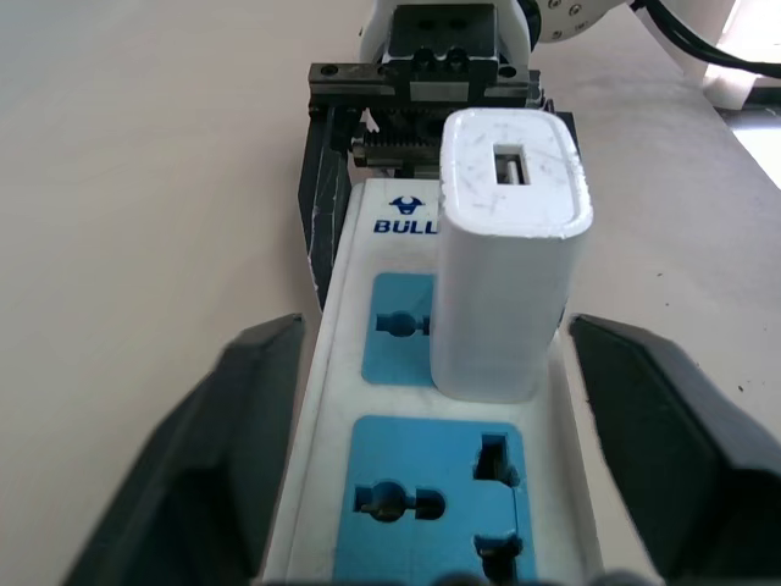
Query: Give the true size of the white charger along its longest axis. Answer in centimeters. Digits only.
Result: 5.8
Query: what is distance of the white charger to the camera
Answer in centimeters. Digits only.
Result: 7.3
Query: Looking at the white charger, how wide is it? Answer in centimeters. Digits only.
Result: 2.1
